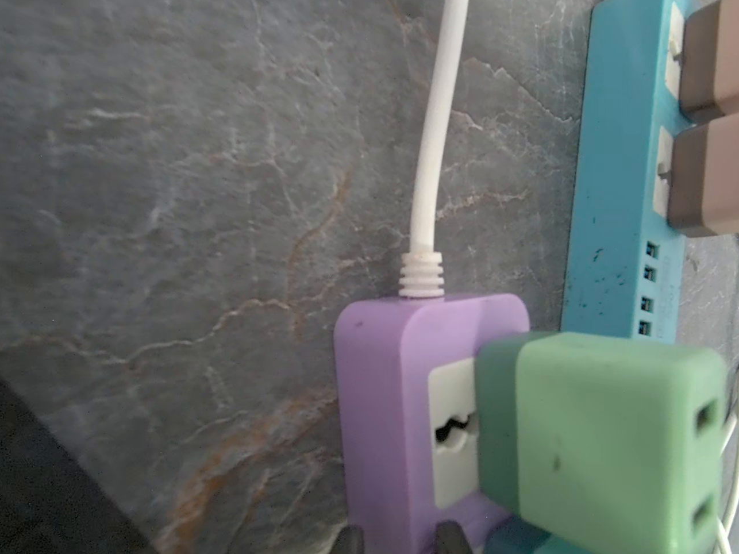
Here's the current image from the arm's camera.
Operator: Toward which side of the frame must the blue power strip located at 622,291 be moved to get to the purple power strip located at 396,339? Say left or right.
Robot: Left.
Operator: Is the purple power strip located at 396,339 a place that the blue power strip located at 622,291 reaches by moving closer to the camera or farther from the camera?
Robot: Closer.
